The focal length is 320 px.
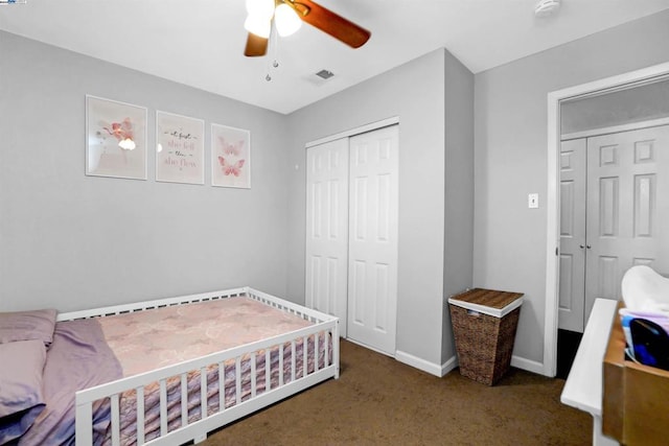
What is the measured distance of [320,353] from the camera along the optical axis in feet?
7.37

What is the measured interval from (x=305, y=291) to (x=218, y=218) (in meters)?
1.23

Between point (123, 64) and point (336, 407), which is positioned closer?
point (336, 407)

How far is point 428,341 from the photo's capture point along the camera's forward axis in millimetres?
2402

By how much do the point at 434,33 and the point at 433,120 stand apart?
22.3 inches

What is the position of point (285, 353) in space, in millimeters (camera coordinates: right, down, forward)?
(-314, 843, 2037)

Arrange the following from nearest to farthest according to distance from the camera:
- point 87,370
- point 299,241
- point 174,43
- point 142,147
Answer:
point 87,370, point 174,43, point 142,147, point 299,241

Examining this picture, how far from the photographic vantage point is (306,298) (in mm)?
3527

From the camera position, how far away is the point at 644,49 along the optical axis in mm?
1950

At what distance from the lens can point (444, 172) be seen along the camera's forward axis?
232cm

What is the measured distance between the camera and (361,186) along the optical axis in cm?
297

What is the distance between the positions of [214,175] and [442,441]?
2831 mm

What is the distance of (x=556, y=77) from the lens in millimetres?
2268

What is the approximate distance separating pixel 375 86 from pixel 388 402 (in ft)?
8.06

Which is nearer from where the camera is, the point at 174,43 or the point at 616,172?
the point at 174,43

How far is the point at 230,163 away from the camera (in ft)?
10.7

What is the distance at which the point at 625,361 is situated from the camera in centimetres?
63

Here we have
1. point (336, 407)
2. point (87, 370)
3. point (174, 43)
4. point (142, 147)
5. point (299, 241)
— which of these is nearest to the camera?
point (87, 370)

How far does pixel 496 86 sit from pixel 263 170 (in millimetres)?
2392

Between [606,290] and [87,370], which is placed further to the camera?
[606,290]

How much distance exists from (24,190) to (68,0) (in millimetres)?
1307

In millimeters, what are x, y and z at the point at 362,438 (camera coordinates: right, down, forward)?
(146, 1134, 1662)

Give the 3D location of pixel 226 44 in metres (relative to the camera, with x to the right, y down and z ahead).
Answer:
(-0.78, -1.29, 2.27)
